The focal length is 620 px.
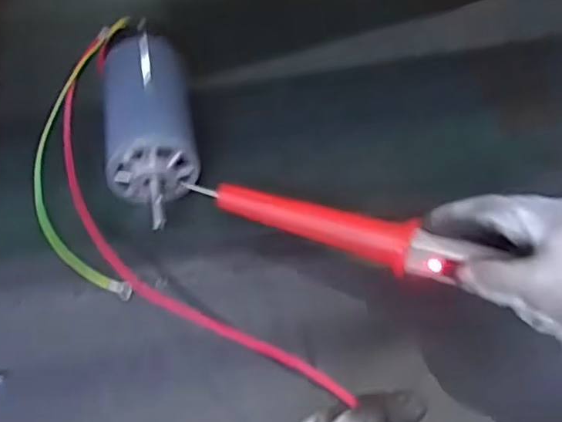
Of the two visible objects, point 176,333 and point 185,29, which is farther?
point 185,29

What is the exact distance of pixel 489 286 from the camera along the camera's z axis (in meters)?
0.374

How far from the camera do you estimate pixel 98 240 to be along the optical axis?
1.517 ft

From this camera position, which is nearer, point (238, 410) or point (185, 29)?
point (238, 410)

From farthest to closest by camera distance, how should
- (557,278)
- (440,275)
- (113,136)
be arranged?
(113,136) → (440,275) → (557,278)

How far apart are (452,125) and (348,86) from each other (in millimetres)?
102

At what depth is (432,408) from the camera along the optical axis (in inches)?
16.91

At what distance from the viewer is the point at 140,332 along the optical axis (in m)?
0.455

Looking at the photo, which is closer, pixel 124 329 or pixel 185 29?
pixel 124 329

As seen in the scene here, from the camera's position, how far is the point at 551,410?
42.2 centimetres

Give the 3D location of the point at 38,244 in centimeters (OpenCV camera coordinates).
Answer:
(-20.3, 2.8, 50.0)

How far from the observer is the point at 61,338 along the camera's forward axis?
0.452 m

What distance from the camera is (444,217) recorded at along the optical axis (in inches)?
16.08

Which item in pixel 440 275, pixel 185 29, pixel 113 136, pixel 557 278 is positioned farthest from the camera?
pixel 185 29

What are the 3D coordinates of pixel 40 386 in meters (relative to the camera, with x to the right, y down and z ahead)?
(-0.174, 0.126, 0.429)

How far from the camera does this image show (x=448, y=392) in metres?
0.436

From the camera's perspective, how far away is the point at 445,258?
41.4 cm

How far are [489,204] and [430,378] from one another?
13.6cm

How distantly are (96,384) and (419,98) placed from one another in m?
0.384

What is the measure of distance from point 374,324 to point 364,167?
6.08 inches

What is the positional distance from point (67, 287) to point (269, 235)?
0.549ft

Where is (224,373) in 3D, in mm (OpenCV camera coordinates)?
(-41, 116, 434)

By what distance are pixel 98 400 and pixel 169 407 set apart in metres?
0.052
